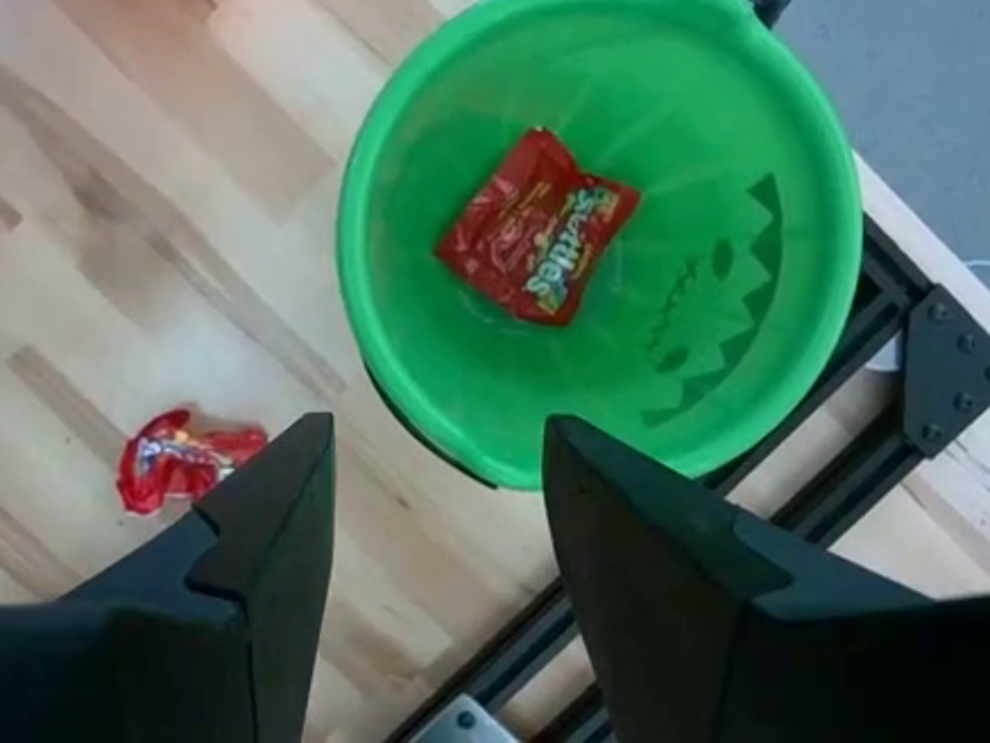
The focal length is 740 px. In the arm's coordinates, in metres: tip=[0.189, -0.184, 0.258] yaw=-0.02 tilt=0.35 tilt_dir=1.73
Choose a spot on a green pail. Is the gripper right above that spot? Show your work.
Green pail: at (732, 381)
Where the gripper would land: (445, 370)
Error right in the picture ≈ 0.101 m
Error up in the picture ≈ -0.001 m
Picture right, in the arm's axes = (cos(yaw), sin(yaw)) = (cos(-0.02), sin(-0.02)) = (1.000, -0.020)
Picture up, in the arm's axes = (-sin(yaw), cos(yaw)) = (0.020, 1.000)
Move = error right × picture right + error up × picture up = 0.101 × (1.000, -0.020) + (-0.001) × (0.020, 1.000) = (0.101, -0.003) m
New position = tip + move = (0.189, -0.184) + (0.101, -0.003) = (0.290, -0.187) m
Length of the move = √(0.101² + (-0.003)²) = 0.101 m
Lined up (within 0.02 m)? 0.101 ≥ 0.02, so no
